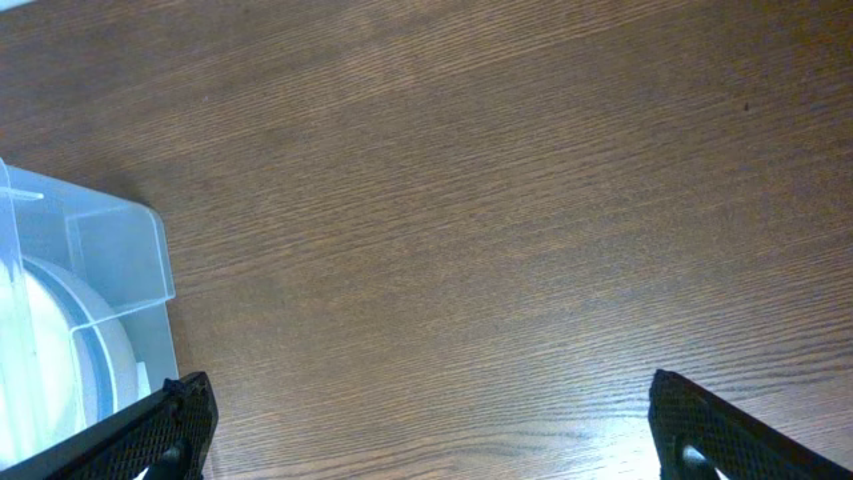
Prompt: You're trying to reach the container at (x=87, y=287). Move left or right?
Response: left

Prompt: How far ahead along the tool axis is the container from the TCP in mm?
Response: Roughly 184 mm.

